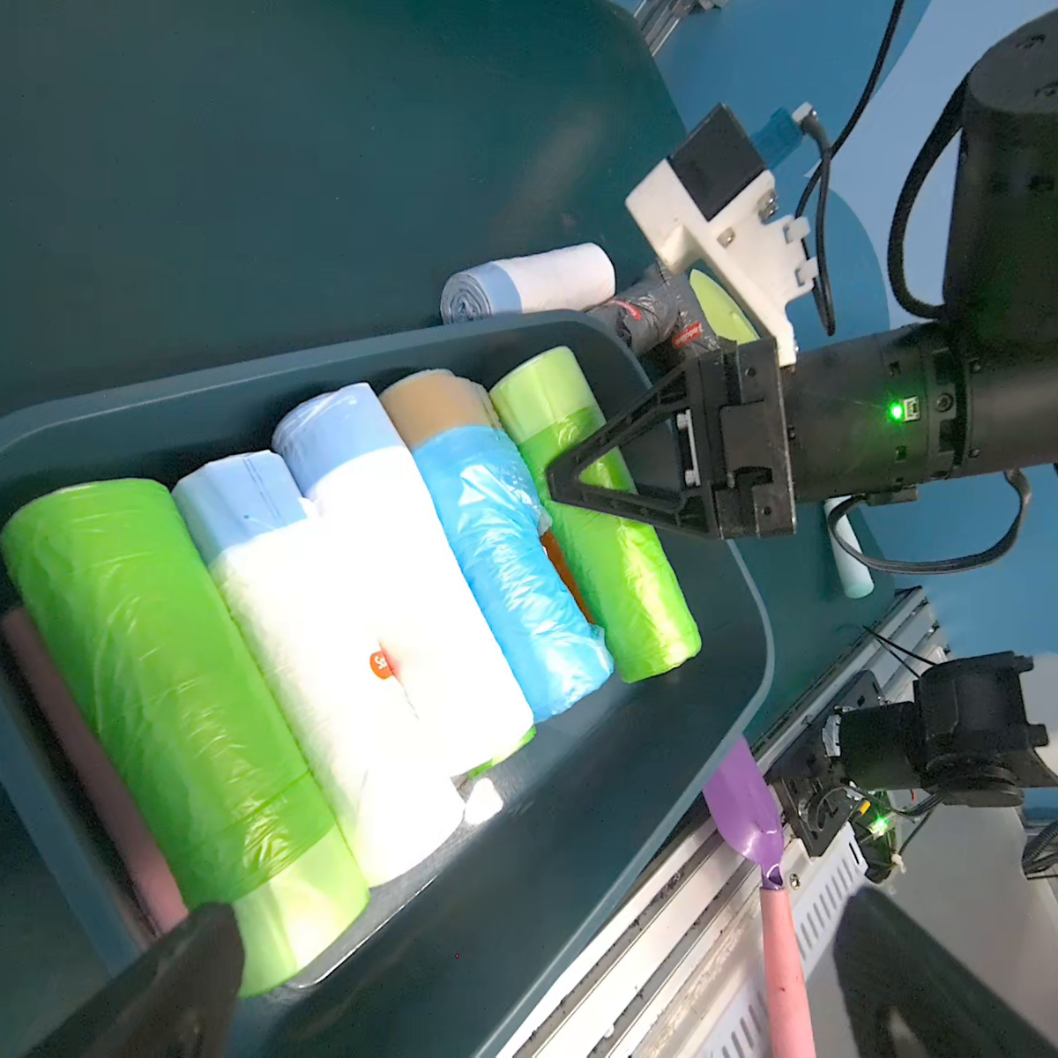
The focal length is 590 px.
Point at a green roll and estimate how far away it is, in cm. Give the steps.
Position in the image: (100, 556)
Edge pixels: (66, 488), (308, 962)
Apparent span = sqrt((308 - 66)^2 + (962 - 488)^2) = 532 px
Real span ≈ 14.2 cm
Distance from the camera = focal length * real span / apparent span = 590 * 14.2 / 532 = 15.7 cm
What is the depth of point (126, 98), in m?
0.299
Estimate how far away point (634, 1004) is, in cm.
32.9
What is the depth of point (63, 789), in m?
0.167
